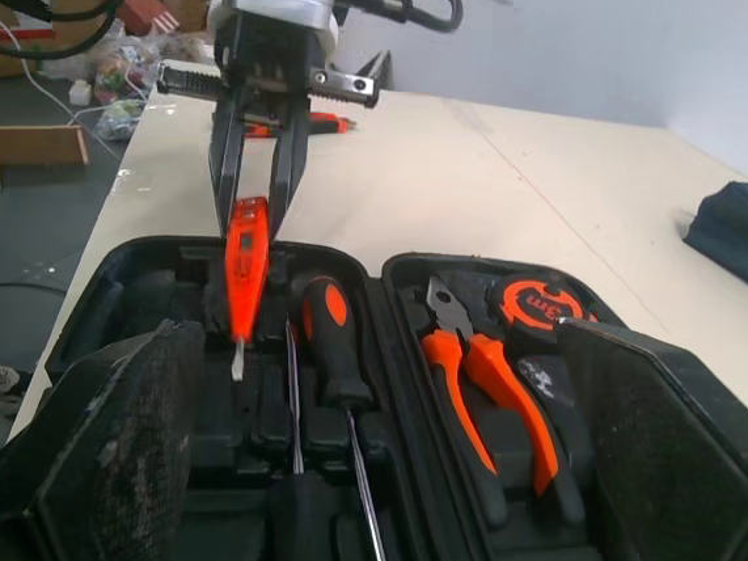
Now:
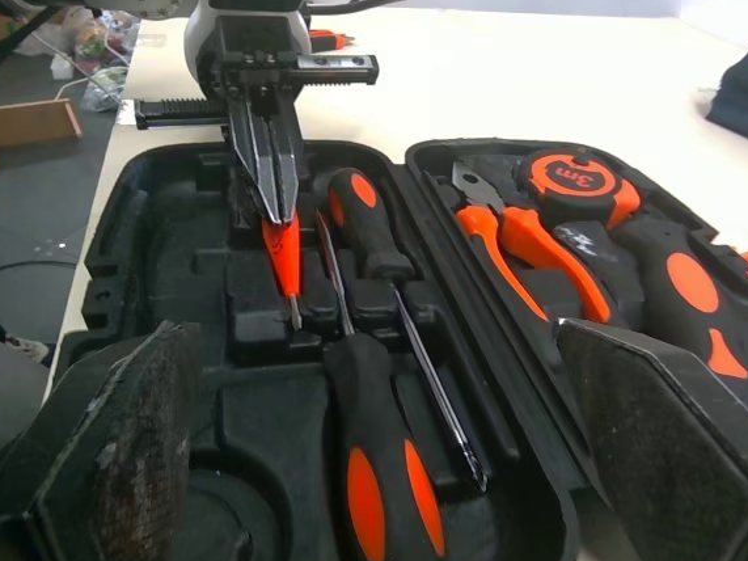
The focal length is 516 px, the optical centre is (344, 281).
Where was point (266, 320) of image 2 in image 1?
[216, 445]
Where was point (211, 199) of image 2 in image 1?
[188, 292]
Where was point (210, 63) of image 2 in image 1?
moved
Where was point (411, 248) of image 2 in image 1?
[373, 374]
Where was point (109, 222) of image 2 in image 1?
[78, 320]
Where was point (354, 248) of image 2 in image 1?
[317, 367]
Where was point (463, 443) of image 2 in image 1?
out of view
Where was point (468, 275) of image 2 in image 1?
[423, 413]
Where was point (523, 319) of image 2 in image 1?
[470, 468]
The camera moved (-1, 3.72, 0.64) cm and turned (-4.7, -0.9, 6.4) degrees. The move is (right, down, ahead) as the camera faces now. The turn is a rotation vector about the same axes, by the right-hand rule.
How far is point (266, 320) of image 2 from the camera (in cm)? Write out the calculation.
In image 1: (216, 445)
Lens distortion: small
Without the rotation = (216, 445) rotated by (4.7, 0.9, -6.4) degrees = (244, 411)
Parallax in y = 411 - 320 = 91 px
Pixels from centre = 411 - 281 = 130 px
Depth = (focal length * move down - pixels from centre * move ahead) / parallax = (516 * 3.72 - 130 * 0.64) / 91 = (1919.52 - 83.2) / 91 = 1836.32 / 91 = 20.2 cm
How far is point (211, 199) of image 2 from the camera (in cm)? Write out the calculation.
In image 1: (188, 292)
Lens distortion: small
Without the rotation = (188, 292) rotated by (4.7, 0.9, -6.4) degrees = (197, 267)
Parallax in y = 267 - 199 = 68 px
Pixels from centre = 267 - 281 = -14 px
Depth = (focal length * move down - pixels from centre * move ahead) / parallax = (516 * 3.72 - (-14) * 0.64) / 68 = (1919.52 - (-8.96)) / 68 = 1928.48 / 68 = 28.4 cm
